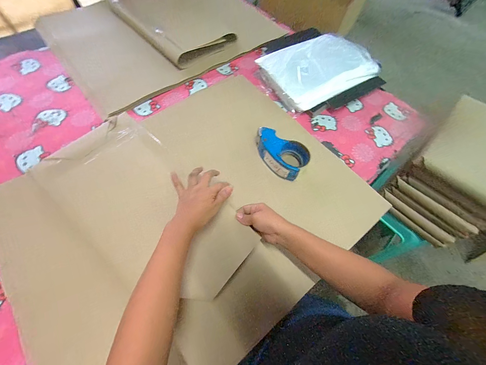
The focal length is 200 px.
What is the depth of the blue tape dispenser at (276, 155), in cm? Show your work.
Edges: (256, 137), (308, 163)
Physical size ~ 15.4 cm
Apparent size = sqrt((308 - 256)**2 + (163 - 137)**2) = 58 px
Depth = focal length * physical size / apparent size = 200 * 15.4 / 58 = 53.1 cm
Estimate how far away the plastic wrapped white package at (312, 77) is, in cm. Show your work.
Edges: (272, 90), (370, 54)
Physical size ~ 35.4 cm
Apparent size = sqrt((370 - 272)**2 + (90 - 54)**2) = 104 px
Depth = focal length * physical size / apparent size = 200 * 35.4 / 104 = 68.1 cm
